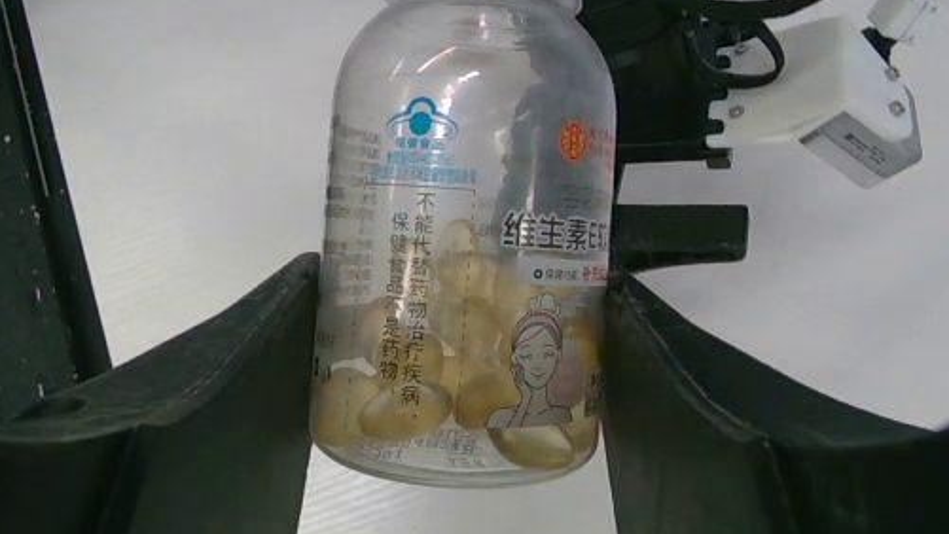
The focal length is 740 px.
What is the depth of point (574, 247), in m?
0.115
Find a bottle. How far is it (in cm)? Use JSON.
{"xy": [463, 273], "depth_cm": 11.0}
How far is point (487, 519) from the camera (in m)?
0.376
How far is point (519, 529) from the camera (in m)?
0.375
